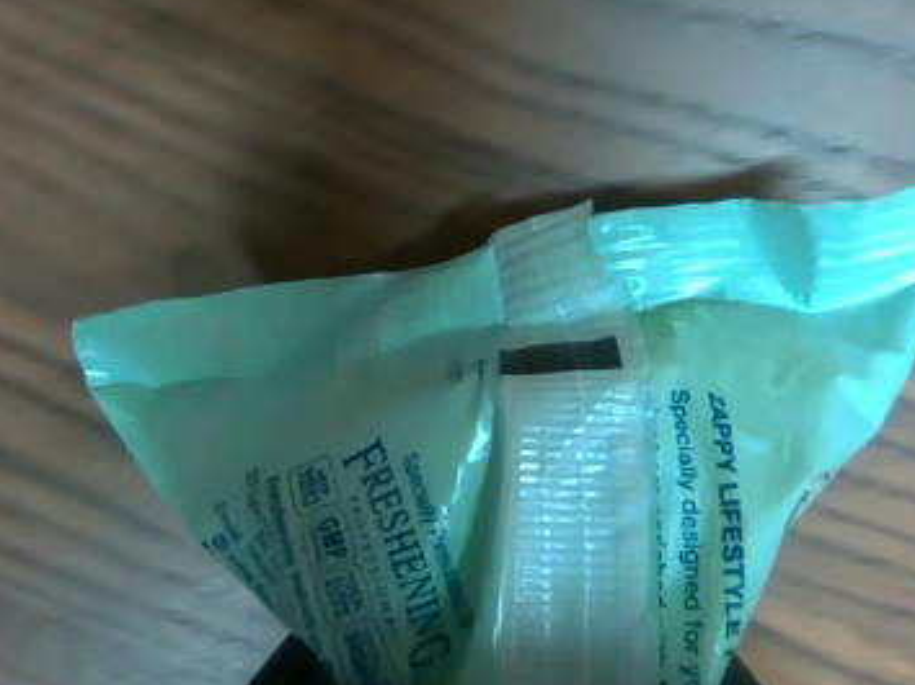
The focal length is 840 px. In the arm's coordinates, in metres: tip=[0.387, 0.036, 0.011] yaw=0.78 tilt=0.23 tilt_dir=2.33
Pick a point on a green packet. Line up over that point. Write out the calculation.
Green packet: pixel (494, 451)
Spot straight below the gripper: (486, 648)
Offset right in the picture ~ 0.001 m
Offset up in the picture ~ 0.028 m
Picture right, in the arm's axes = (cos(yaw), sin(yaw)) = (cos(0.78), sin(0.78)) = (0.711, 0.703)
Picture up, in the arm's axes = (-sin(yaw), cos(yaw)) = (-0.703, 0.711)
Move = offset right * picture right + offset up * picture up = 0.001 * (0.711, 0.703) + 0.028 * (-0.703, 0.711) = (-0.019, 0.021) m
Goal = tip + move = (0.387, 0.036) + (-0.019, 0.021) = (0.368, 0.057) m
Length of the move = sqrt((-0.019)**2 + 0.021**2) = 0.028 m
Lined up already (within 0.02 m)? 0.028 >= 0.02, so no
